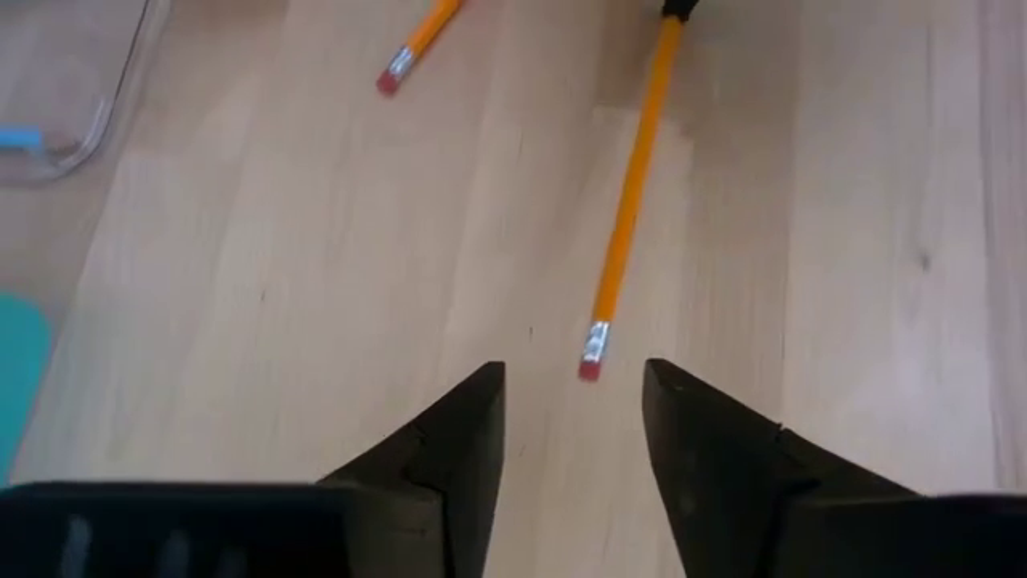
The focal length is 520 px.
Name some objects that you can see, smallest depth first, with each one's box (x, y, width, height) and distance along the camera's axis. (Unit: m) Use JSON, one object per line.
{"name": "teal object", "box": [0, 294, 51, 191], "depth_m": 0.179}
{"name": "clear plastic container", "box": [0, 0, 160, 185], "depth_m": 0.210}
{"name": "orange pencil", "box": [377, 0, 85, 96], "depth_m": 0.223}
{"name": "orange pencil", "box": [579, 0, 117, 382], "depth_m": 0.244}

